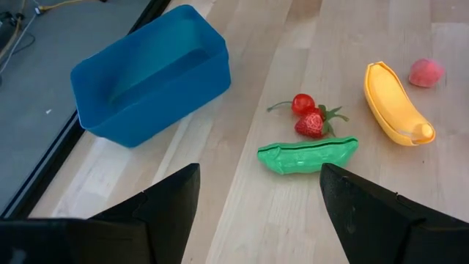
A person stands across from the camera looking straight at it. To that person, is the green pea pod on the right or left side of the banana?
right
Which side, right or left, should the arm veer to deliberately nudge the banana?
right
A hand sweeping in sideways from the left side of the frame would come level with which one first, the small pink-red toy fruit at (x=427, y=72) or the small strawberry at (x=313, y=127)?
the small strawberry
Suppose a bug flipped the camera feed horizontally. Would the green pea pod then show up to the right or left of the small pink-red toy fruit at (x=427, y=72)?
right
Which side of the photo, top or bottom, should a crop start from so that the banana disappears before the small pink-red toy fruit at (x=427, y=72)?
bottom
